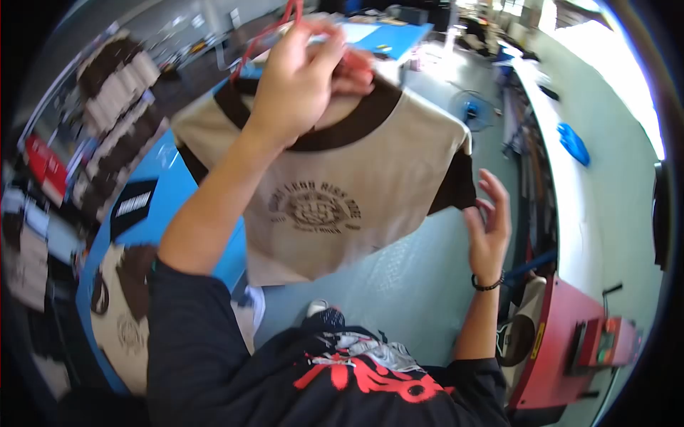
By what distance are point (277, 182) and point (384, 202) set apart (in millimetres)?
173

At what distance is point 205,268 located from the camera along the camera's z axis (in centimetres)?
22.3

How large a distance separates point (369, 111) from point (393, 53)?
174.2cm

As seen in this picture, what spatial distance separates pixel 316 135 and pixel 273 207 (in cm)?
17.6

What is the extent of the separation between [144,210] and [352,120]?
3.879ft

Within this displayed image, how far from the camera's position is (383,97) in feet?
0.671

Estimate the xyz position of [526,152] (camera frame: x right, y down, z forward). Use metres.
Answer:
(1.989, -0.642, 1.559)

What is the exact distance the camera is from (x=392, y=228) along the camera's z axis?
1.395 feet

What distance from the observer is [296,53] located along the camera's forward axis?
0.453 feet

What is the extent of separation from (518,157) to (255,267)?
2.494 metres

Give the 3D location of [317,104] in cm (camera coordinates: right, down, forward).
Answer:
(-1.4, -8.6, 15.8)

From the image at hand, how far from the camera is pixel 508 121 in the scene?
6.247 feet

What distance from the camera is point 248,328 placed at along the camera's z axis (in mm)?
661

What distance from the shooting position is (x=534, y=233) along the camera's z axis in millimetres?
1135

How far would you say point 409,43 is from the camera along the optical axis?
1.616m

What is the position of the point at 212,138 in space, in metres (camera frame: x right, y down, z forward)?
(-0.163, -0.099, 0.244)

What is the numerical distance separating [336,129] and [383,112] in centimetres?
5.9

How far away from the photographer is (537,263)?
1074mm
